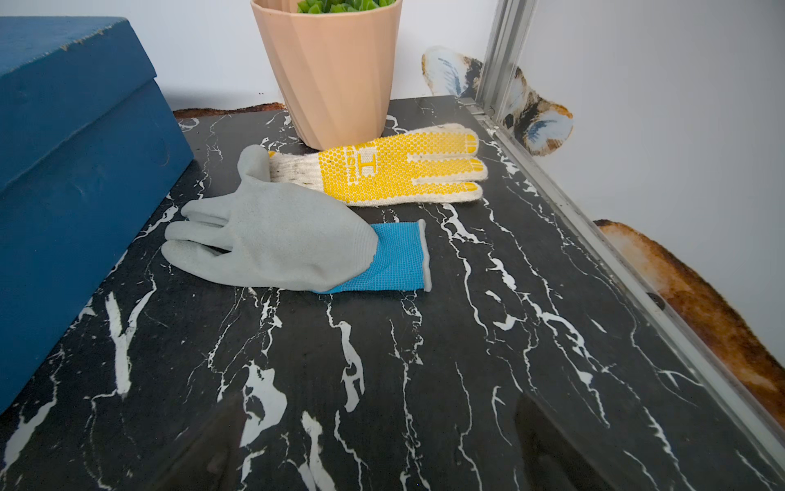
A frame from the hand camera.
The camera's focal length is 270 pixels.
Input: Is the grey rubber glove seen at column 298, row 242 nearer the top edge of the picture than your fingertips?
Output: Yes.
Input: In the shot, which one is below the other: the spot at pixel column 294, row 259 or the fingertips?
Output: In the shot, the fingertips are below the spot at pixel column 294, row 259.
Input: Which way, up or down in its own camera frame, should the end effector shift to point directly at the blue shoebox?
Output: Move up in the image.
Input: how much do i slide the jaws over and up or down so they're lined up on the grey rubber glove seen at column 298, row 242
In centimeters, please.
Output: 6.3 centimetres left and 0.1 centimetres up, then it's aligned.
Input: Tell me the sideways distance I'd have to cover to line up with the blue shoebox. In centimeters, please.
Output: 21.1 centimetres left, approximately.
